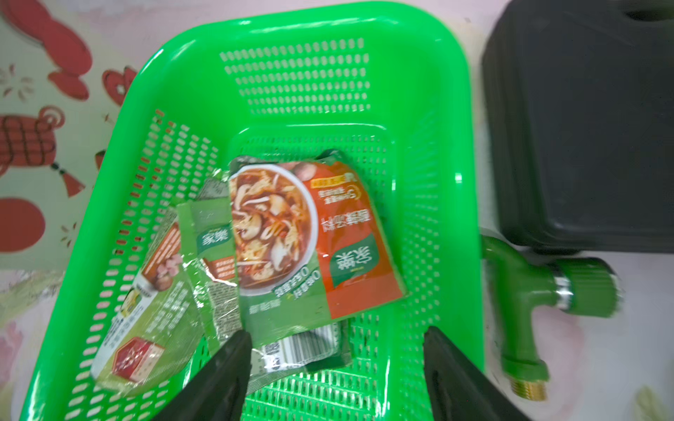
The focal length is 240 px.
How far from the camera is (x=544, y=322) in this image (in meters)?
0.19

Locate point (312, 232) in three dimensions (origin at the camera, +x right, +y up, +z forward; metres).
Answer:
(-0.017, -0.021, 0.199)

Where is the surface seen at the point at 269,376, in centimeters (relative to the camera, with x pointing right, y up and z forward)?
(-4.9, -12.0, 17.7)

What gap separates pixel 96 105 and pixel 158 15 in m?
0.28

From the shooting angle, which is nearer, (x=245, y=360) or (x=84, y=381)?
(x=245, y=360)

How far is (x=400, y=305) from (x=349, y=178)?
111 mm

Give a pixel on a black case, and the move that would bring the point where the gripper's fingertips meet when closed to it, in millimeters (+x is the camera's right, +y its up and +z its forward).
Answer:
(583,127), offset (163, 98, 58)

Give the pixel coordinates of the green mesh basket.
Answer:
[292,21]

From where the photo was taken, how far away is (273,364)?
0.17 metres

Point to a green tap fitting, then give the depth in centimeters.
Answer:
(528, 292), 17.4 centimeters

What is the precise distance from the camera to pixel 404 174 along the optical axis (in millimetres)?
220

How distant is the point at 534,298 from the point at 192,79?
0.33 metres

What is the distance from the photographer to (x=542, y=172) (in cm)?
15.4

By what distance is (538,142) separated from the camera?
0.16 metres

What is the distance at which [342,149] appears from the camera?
0.25m

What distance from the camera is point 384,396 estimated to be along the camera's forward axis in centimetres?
19.2

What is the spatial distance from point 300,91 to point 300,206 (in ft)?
0.36

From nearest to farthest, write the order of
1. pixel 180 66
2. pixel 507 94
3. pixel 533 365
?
1. pixel 533 365
2. pixel 507 94
3. pixel 180 66

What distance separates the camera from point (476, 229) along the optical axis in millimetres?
123

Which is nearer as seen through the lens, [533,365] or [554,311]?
[533,365]
